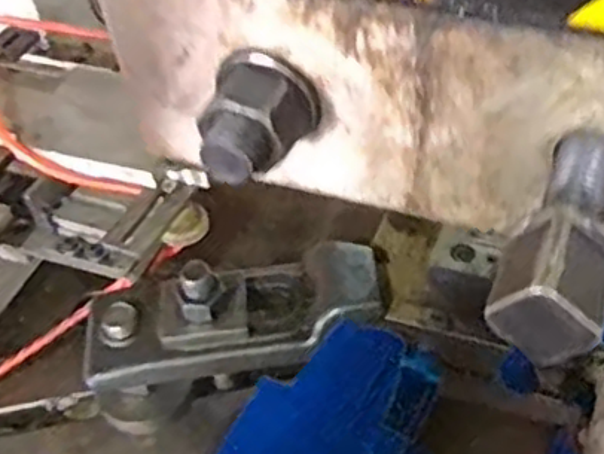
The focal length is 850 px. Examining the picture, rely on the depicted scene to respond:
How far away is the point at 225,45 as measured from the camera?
0.334m

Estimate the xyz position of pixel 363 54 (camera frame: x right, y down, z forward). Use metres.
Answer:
(0.023, -0.063, 0.308)

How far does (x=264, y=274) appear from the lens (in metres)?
0.596

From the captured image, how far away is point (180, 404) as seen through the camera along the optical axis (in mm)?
622

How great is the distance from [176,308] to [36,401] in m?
0.165

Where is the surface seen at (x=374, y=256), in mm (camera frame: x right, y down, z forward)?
(53, 21, 607)

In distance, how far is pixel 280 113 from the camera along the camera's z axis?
12.63 inches

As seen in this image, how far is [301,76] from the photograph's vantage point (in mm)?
328

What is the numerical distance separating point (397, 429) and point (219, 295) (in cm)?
14.2

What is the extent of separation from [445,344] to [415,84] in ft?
1.037

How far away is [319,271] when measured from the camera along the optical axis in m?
0.582

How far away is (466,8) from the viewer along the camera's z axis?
0.920 ft

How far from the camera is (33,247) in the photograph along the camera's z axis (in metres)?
0.632

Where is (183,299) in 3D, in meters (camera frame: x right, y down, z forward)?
(-0.074, 0.046, 0.552)

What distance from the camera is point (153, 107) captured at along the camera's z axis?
375 mm

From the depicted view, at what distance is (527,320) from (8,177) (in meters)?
0.517
